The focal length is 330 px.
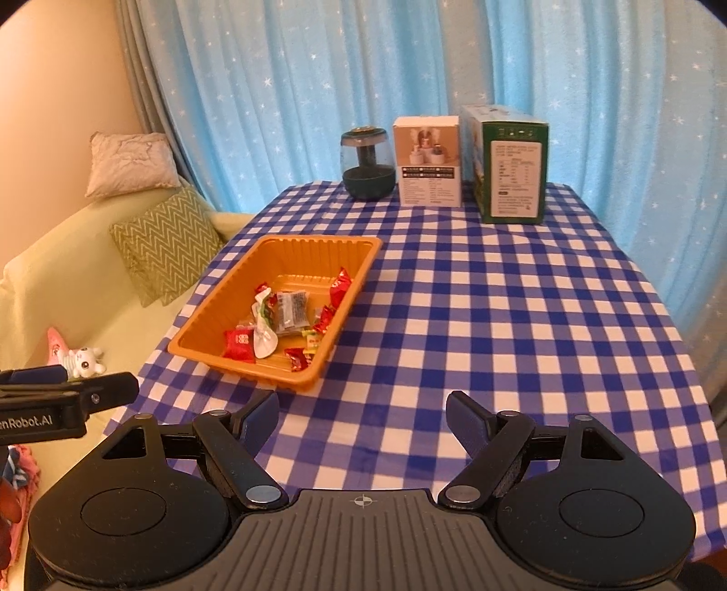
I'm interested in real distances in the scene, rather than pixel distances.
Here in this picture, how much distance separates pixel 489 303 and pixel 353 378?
21.6cm

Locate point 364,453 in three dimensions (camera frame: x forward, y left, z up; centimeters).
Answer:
(31.7, -0.2, -13.7)

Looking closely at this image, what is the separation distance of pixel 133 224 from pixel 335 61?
946 millimetres

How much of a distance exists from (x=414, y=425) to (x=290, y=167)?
109.9 cm

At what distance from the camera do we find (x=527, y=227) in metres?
0.580

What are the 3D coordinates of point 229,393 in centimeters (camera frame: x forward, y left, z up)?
(39.6, 16.7, -9.8)

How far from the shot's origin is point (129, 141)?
112.4 centimetres

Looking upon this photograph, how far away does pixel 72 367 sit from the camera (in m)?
0.853

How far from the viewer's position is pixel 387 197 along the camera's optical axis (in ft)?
2.487

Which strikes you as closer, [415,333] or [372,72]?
[415,333]

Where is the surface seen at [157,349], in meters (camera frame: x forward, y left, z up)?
(0.470, 0.328, -0.056)

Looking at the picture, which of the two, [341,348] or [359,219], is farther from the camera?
[359,219]

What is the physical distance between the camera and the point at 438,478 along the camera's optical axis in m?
0.285

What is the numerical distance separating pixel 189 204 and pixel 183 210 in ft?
0.144

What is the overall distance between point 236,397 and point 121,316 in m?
1.133

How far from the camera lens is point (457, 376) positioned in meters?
0.370

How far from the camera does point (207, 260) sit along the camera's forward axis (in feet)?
4.190

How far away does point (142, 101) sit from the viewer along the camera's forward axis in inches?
46.12

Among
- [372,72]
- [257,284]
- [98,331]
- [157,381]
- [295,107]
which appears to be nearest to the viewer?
[157,381]

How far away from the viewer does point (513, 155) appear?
50.8 centimetres

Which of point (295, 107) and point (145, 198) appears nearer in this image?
point (295, 107)

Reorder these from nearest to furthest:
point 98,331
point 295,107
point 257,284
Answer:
point 257,284
point 295,107
point 98,331

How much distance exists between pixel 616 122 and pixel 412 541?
0.998 meters
